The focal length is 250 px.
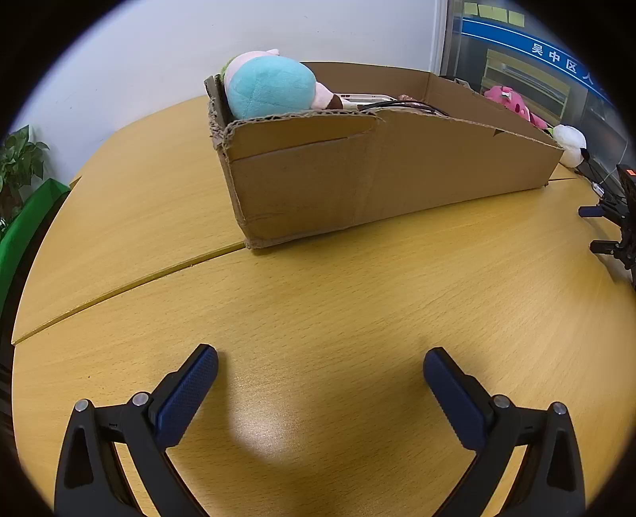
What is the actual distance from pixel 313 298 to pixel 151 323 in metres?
0.10

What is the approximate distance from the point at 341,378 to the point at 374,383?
0.02 m

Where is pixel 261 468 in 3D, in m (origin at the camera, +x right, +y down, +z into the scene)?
(-0.026, 0.090, 0.084)

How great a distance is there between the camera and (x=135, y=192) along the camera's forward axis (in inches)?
8.09

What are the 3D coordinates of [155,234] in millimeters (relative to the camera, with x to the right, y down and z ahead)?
(-132, -31, 164)

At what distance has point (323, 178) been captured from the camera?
0.11 meters

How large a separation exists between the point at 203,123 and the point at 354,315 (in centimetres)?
40.5

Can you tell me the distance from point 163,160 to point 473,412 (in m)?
0.37

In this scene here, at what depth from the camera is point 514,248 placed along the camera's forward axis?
0.543ft

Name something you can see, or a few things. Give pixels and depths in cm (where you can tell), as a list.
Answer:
- blue plush (274,90)
- bare counter (318,318): 13.2 cm

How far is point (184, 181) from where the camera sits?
8.19 inches

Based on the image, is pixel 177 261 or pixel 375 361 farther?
pixel 177 261

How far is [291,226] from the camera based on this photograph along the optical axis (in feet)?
0.46

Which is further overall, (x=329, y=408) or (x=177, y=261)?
(x=177, y=261)

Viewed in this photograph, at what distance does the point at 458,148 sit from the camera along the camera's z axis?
118mm

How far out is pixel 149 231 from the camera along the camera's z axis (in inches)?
6.56

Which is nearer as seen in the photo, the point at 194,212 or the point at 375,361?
the point at 375,361

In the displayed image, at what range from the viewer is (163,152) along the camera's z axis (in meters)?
0.27
